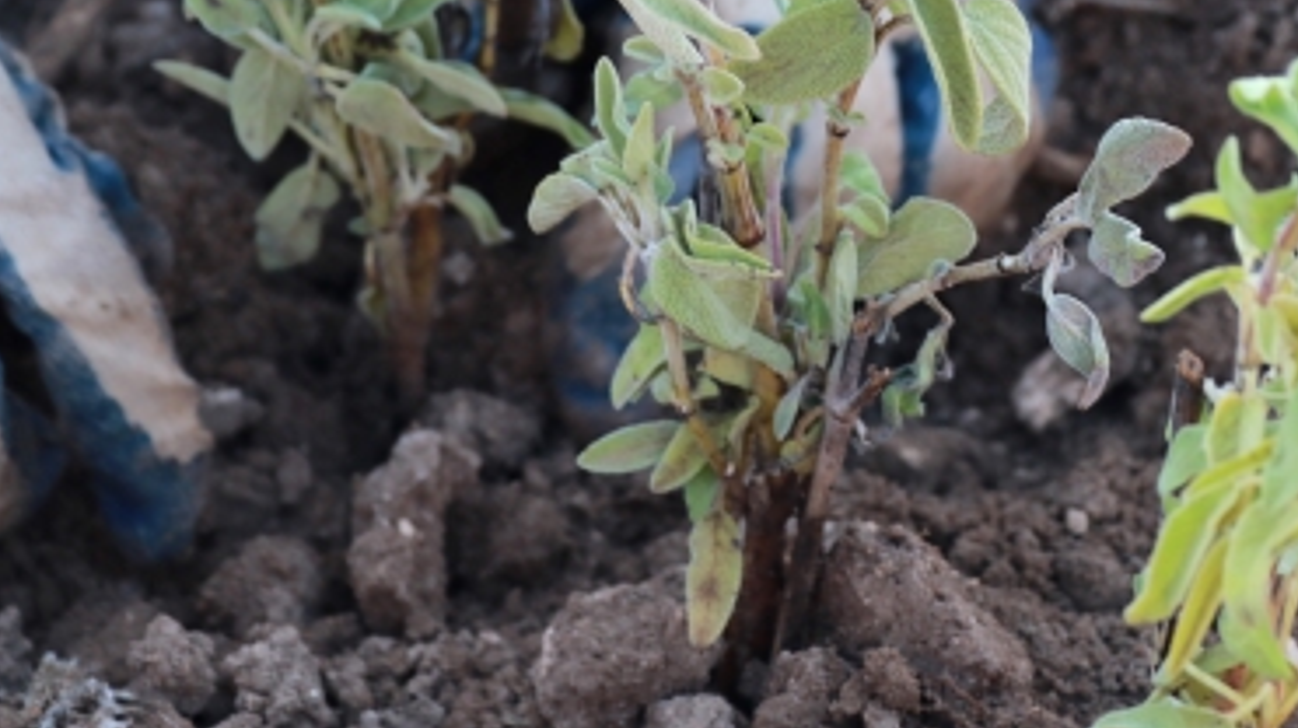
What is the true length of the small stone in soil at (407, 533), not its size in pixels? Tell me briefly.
Approximately 1.5 in.

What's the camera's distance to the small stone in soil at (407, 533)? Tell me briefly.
24.7 in.

